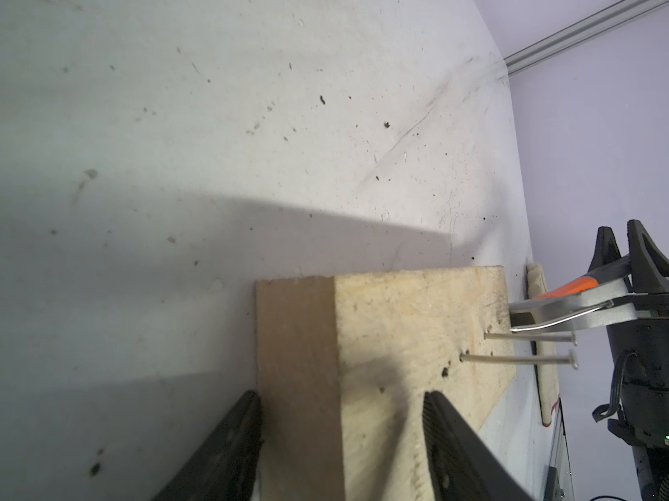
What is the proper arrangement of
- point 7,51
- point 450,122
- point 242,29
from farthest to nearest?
point 450,122 > point 242,29 > point 7,51

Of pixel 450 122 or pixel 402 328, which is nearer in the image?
pixel 402 328

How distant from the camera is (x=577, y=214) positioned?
23.56 inches

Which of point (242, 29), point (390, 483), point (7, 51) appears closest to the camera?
point (7, 51)

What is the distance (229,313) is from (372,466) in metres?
0.062

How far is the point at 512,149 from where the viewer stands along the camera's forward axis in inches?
21.68

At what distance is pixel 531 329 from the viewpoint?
25.0cm

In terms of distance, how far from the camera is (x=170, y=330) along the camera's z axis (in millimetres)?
85

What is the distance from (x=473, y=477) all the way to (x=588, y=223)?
2.435 feet

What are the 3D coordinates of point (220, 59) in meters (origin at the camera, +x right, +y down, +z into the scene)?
(-0.040, -0.064, 0.103)

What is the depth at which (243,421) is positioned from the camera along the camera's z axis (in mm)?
83

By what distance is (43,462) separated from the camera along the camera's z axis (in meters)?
0.065

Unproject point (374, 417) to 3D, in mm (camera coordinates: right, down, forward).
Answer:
(12, 46, 84)

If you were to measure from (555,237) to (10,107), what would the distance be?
2.634ft

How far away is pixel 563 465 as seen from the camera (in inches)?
22.83

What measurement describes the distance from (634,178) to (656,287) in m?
0.429

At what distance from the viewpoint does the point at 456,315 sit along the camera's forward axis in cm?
13.9

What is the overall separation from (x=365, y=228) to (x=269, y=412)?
9.5 centimetres

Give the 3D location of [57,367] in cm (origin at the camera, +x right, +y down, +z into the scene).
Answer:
(-6.3, 2.5, 6.8)

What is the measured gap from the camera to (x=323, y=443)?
7.8cm

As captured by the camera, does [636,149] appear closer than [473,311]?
No

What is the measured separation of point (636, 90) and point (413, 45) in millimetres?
605

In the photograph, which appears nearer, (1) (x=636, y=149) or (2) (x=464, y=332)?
(2) (x=464, y=332)
